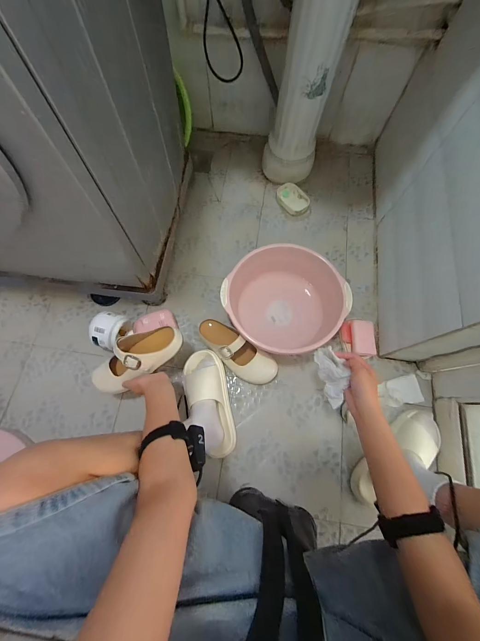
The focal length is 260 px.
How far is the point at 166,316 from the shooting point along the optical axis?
741 millimetres

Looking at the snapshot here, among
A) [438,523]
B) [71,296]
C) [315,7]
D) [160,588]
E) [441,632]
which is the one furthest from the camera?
[71,296]

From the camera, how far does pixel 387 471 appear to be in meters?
0.384

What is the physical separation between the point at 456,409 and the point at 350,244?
1.831ft

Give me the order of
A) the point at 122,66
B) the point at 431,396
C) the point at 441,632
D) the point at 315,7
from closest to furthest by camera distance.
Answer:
the point at 441,632 < the point at 122,66 < the point at 315,7 < the point at 431,396

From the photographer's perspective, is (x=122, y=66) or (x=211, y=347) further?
(x=211, y=347)

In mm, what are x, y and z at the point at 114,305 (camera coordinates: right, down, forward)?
(-387, -45, 787)

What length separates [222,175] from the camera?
97.9cm

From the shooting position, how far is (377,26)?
0.704 meters

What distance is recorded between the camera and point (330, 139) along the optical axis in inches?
39.49

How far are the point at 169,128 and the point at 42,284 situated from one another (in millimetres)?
570

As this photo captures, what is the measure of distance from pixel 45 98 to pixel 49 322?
0.650 meters

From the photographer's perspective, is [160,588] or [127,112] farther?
[127,112]

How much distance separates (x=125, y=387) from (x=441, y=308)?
708mm

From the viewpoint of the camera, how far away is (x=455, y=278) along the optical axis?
0.497 meters

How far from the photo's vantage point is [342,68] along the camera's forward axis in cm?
80.9

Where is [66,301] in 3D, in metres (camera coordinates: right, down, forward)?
(-0.541, -0.058, 0.798)

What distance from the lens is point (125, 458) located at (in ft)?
1.190

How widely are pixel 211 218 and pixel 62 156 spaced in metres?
0.598

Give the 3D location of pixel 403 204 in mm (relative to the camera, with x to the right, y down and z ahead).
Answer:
(460, -324, 719)

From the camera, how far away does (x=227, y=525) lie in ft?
1.308

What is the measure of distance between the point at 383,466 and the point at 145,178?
2.310 ft
